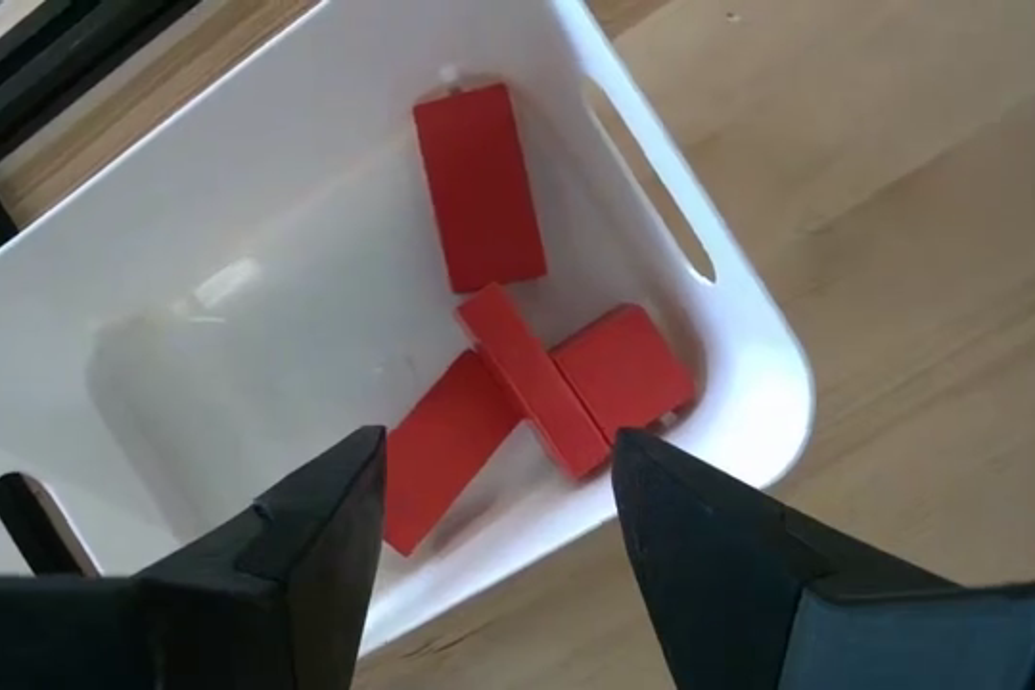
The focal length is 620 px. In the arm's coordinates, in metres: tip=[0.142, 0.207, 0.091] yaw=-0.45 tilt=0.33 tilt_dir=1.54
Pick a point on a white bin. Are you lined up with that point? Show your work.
White bin: at (736, 365)
Going straight down, the gripper lands at: (523, 404)
Gap right in the picture: about 0.056 m
Gap up in the picture: about 0.013 m
Picture right, in the arm's axes = (cos(yaw), sin(yaw)) = (cos(-0.45), sin(-0.45)) = (0.900, -0.435)
Picture up, in the arm's axes = (-sin(yaw), cos(yaw)) = (0.435, 0.900)
Move = gap right * picture right + gap up * picture up = 0.056 * (0.900, -0.435) + 0.013 * (0.435, 0.900) = (0.056, -0.013) m
Goal = tip + move = (0.142, 0.207) + (0.056, -0.013) = (0.198, 0.194) m
Distance to move = sqrt(0.056^2 + (-0.013)^2) = 0.057 m
Lined up (within 0.02 m)? 0.057 >= 0.02, so no
